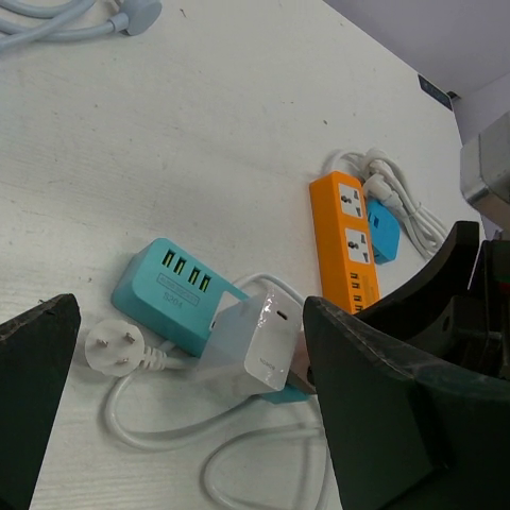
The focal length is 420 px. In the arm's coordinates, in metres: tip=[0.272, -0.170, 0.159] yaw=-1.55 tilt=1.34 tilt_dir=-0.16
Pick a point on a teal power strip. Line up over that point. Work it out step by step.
Teal power strip: pixel (168, 291)
Spot straight below the gripper: (59, 358)
Offset right in the picture ≈ 0.053 m
Offset up in the picture ≈ 0.043 m
Picture right, in the arm's axes = (cos(yaw), sin(yaw)) = (cos(-1.55), sin(-1.55)) = (0.021, -1.000)
Picture up, in the arm's axes = (-sin(yaw), cos(yaw)) = (1.000, 0.021)
Move = offset right · picture right + offset up · picture up = 0.053 · (0.021, -1.000) + 0.043 · (1.000, 0.021) = (0.044, -0.052) m
New position = tip + move = (0.272, -0.170) + (0.044, -0.052) = (0.316, -0.222) m
Distance to move = √(0.044² + (-0.052)²) = 0.068 m
Lined up already (within 0.02 m)? 0.068 ≥ 0.02, so no
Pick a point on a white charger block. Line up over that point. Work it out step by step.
White charger block: pixel (247, 358)
Spot straight below the gripper: (59, 358)
Offset right in the picture ≈ 0.068 m
Offset up in the picture ≈ -0.006 m
Picture right, in the arm's axes = (cos(yaw), sin(yaw)) = (cos(-1.55), sin(-1.55)) = (0.021, -1.000)
Picture up, in the arm's axes = (-sin(yaw), cos(yaw)) = (1.000, 0.021)
Move = offset right · picture right + offset up · picture up = 0.068 · (0.021, -1.000) + (-0.006) · (1.000, 0.021) = (-0.005, -0.068) m
New position = tip + move = (0.272, -0.170) + (-0.005, -0.068) = (0.267, -0.238) m
Distance to move = √((-0.005)² + (-0.068)²) = 0.068 m
Lined up already (within 0.02 m)? 0.068 ≥ 0.02, so no
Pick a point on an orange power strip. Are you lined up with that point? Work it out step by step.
Orange power strip: pixel (338, 207)
Spot straight below the gripper: (59, 358)
Offset right in the picture ≈ 0.240 m
Offset up in the picture ≈ 0.165 m
Picture right, in the arm's axes = (cos(yaw), sin(yaw)) = (cos(-1.55), sin(-1.55)) = (0.021, -1.000)
Picture up, in the arm's axes = (-sin(yaw), cos(yaw)) = (1.000, 0.021)
Move = offset right · picture right + offset up · picture up = 0.240 · (0.021, -1.000) + 0.165 · (1.000, 0.021) = (0.170, -0.237) m
New position = tip + move = (0.272, -0.170) + (0.170, -0.237) = (0.442, -0.407) m
Distance to move = √(0.170² + (-0.237)²) = 0.292 m
Lined up (within 0.02 m)? 0.292 ≥ 0.02, so no
